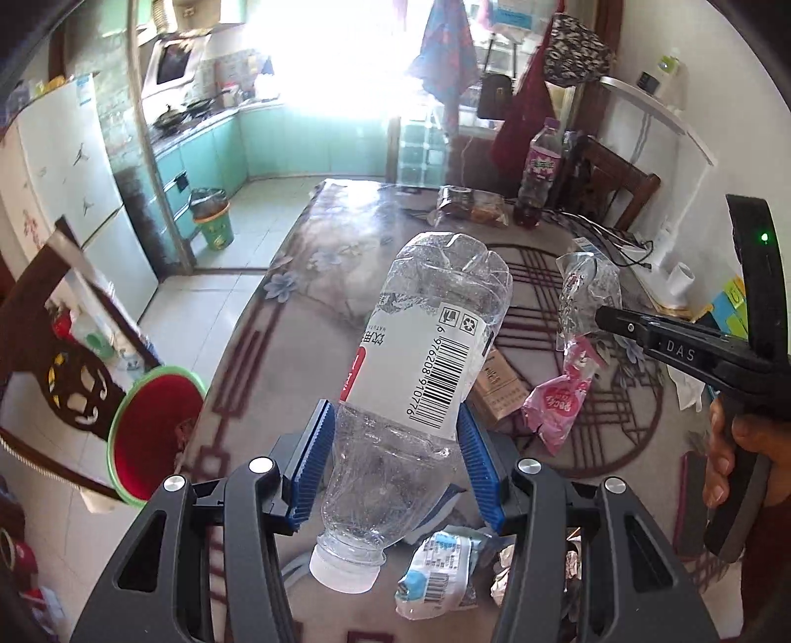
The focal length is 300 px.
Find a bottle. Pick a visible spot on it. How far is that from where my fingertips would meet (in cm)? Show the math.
Where the fingertips would meet: at (395, 412), depth ≈ 13.1 cm
Bottle: at (438, 315), depth ≈ 11.8 cm
Forward = object depth - fingertip depth = 11.8 - 13.1 = -1.3 cm
Right of the fingertips ≈ 1.7 cm
Down from the fingertips ≈ -4.2 cm
Distance = √(forward² + right² + down²) = √((-1.3)² + 1.7² + (-4.2)²) = 4.7 cm
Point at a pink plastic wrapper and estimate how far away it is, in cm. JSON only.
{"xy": [550, 409], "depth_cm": 30.5}
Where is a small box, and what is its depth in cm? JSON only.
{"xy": [498, 393], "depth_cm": 31.4}
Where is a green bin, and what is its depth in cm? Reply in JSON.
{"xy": [218, 233], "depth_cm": 162.9}
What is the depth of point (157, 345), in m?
1.22
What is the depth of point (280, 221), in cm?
192.8
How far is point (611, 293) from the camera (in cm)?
18.5
